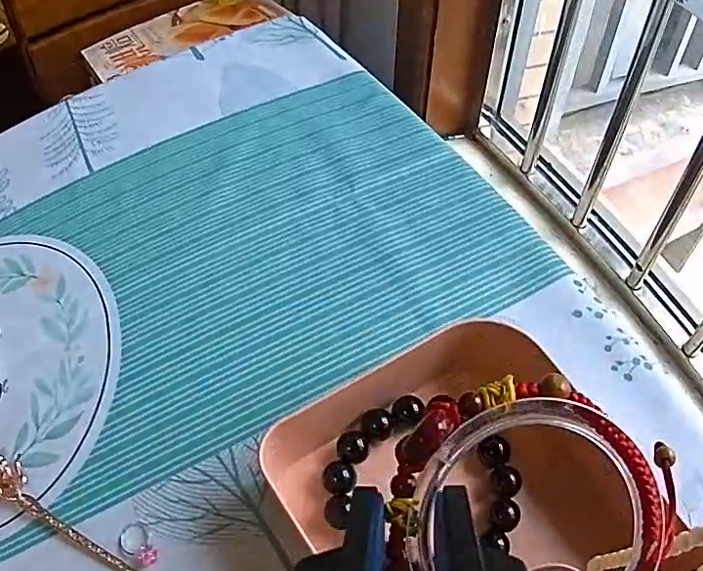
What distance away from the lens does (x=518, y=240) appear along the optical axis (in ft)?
1.130

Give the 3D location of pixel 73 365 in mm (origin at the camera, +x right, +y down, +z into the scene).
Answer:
(-153, 40, 302)

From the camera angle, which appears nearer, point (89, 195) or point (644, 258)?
point (89, 195)

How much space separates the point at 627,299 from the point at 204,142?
585 millimetres

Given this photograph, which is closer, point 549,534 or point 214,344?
point 549,534

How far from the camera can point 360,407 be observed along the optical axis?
26.2cm

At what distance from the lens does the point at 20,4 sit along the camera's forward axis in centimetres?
68.5

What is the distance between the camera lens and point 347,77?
44.4cm

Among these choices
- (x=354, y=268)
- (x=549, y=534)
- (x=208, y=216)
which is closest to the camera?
(x=549, y=534)

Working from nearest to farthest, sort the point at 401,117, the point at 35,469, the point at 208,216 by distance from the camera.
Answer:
1. the point at 35,469
2. the point at 208,216
3. the point at 401,117

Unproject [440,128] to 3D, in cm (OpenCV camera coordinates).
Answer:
(13.6, -24.7, 91.0)

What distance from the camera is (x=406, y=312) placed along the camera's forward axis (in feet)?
1.041

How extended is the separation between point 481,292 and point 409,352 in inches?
3.55

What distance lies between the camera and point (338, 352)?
0.303 meters

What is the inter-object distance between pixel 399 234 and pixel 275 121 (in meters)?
0.136

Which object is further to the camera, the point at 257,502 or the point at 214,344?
the point at 214,344

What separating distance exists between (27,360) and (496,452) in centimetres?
25.7

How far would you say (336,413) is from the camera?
25.3cm

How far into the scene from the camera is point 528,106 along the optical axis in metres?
0.928

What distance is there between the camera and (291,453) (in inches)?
10.04

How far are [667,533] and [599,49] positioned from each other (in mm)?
1266

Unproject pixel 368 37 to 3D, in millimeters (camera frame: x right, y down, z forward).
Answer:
(22, -398, 906)

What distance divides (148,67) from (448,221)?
0.962ft
